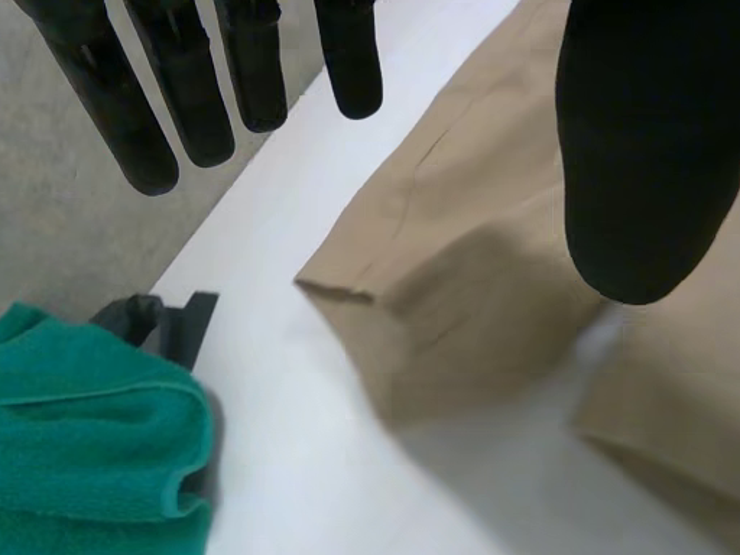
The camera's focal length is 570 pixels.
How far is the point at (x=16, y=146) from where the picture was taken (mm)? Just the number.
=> 597
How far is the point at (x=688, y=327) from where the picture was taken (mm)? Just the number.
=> 221
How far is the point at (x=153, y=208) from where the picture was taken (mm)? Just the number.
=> 685
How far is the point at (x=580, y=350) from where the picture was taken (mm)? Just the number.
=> 248
